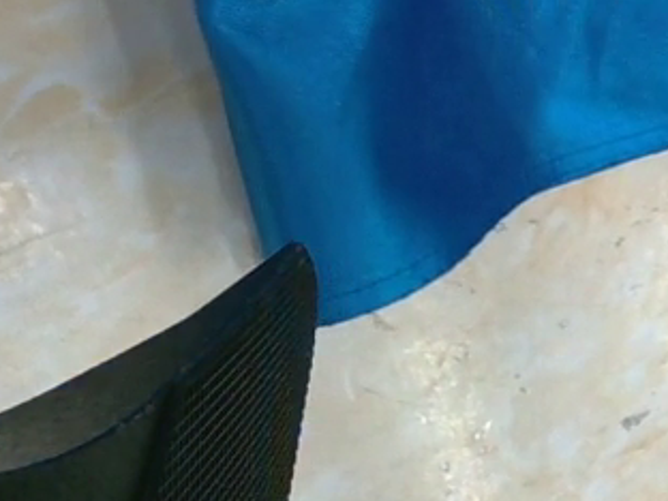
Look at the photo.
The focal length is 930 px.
Input: Estimate depth: the surface at x=249, y=377. (Unit: inches) Use a full sentence.
Output: From the lens, the surface at x=249, y=377 is about 4 in away.
Input: Depth-wise, the surface at x=22, y=118 or the surface at x=482, y=28: which comes first? Use a full sentence.
Output: Of the surface at x=22, y=118 and the surface at x=482, y=28, the lower depth value goes to the surface at x=22, y=118.
Input: Is the surface at x=24, y=335 in excess of 10 in from the lens? Answer yes or no.
Output: no
Input: Straight-line distance, the surface at x=375, y=120 to the surface at x=22, y=118 in inches? Use a full sentence.
Output: The surface at x=22, y=118 lies at a distance from the surface at x=375, y=120 of about 3 in.
Input: Depth estimate for the surface at x=656, y=315, please. (Unit: inches) Use a full sentence.
Output: Relative to the camera, the surface at x=656, y=315 sits at a depth of 11 in.
Input: The surface at x=375, y=120 is how far from the camera in inches? Use a full sentence.
Output: Measured from the camera, the surface at x=375, y=120 is 8 in away.
Input: Find the real distance, not the image one, between the surface at x=656, y=315 and the surface at x=24, y=335. (Unit: inches) Use a full sentence.
Output: The surface at x=656, y=315 and the surface at x=24, y=335 sit about 7 in from each other.
Input: Can you measure the surface at x=249, y=377 to the surface at x=482, y=28 in inches? Use a full sentence.
Output: The distance of the surface at x=249, y=377 from the surface at x=482, y=28 is about 5 in.
